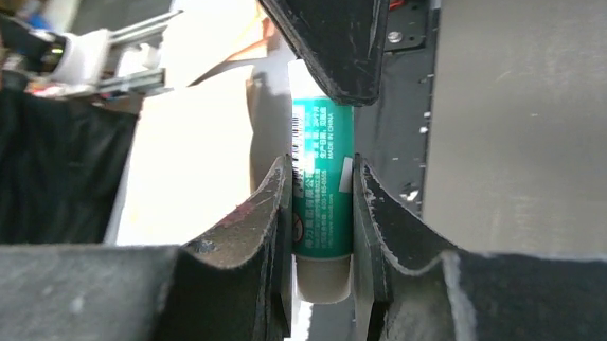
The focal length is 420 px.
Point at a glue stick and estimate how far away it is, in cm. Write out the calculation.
Location: (321, 122)
Endpoints: (320, 89), (326, 303)
Span in pixels = √((326 - 320)² + (303 - 89)²) = 214 px
True span ≈ 6.4 cm
Distance = focal length · true span / span in pixels = 420 · 6.4 / 214 = 12.6 cm
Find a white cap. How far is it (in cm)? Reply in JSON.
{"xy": [323, 281], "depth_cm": 12.2}
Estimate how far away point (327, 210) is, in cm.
12.1
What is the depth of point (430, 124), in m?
0.44
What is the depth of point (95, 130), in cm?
87.8
